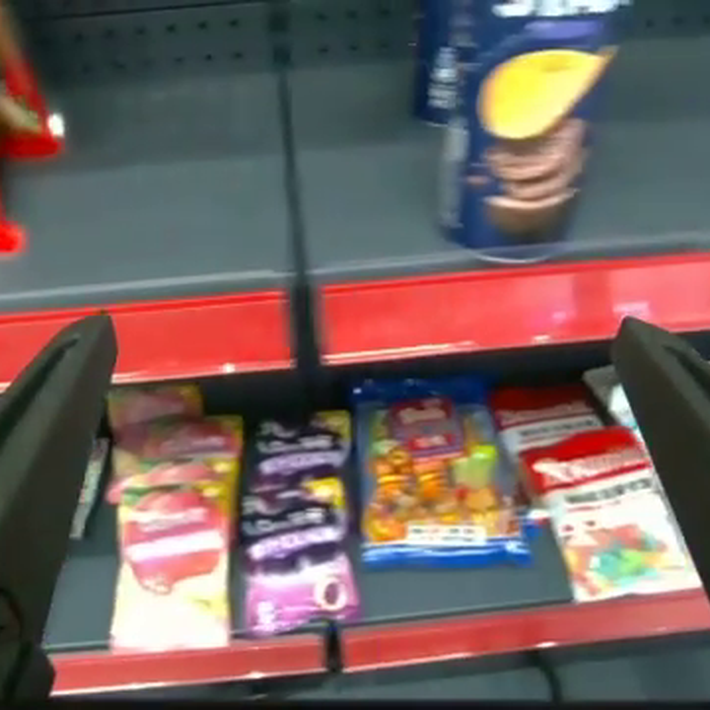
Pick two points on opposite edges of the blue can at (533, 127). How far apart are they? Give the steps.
Actual size ~ 6.2 cm
Opposite edges: (449, 122), (591, 132)
Size in pixels = sqrt((591 - 449)**2 + (132 - 122)**2) = 142 px
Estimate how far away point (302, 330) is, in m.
0.335
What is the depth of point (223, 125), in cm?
47.6
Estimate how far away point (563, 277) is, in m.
0.320
